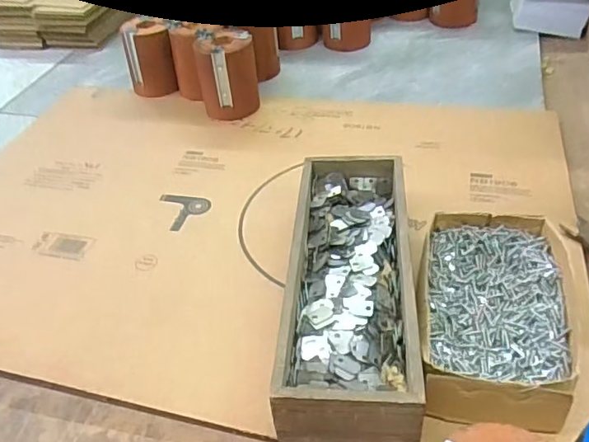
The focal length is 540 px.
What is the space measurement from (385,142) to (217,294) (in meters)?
0.30

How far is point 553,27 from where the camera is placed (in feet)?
2.85

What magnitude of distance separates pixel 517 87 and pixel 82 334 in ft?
2.10

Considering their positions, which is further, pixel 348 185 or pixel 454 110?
pixel 454 110

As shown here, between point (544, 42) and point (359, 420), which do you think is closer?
point (359, 420)

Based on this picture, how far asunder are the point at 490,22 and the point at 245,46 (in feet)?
1.50

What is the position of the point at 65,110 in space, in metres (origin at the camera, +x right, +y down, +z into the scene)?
(-0.348, -0.168, 0.812)

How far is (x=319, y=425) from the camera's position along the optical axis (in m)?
0.37

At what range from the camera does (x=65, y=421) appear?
43.4 centimetres

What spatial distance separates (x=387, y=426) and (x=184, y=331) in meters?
0.21

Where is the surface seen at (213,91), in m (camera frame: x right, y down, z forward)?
(-0.109, -0.174, 0.728)

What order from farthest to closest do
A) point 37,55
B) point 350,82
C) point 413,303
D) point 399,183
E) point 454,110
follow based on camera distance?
point 37,55
point 350,82
point 454,110
point 399,183
point 413,303

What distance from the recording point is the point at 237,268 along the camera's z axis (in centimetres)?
53.3

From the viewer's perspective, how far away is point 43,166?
690 millimetres

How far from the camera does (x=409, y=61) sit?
844mm

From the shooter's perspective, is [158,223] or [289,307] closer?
[289,307]

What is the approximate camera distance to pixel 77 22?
0.92 meters

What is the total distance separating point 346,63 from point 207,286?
48.7 centimetres

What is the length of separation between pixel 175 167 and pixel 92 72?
0.35m

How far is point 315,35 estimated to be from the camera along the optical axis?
90.0 centimetres

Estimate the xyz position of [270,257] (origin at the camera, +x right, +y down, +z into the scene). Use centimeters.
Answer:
(-2.4, 3.7, 54.2)

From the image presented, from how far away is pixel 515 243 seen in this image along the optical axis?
18.96 inches

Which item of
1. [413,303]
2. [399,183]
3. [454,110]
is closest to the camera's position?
[413,303]
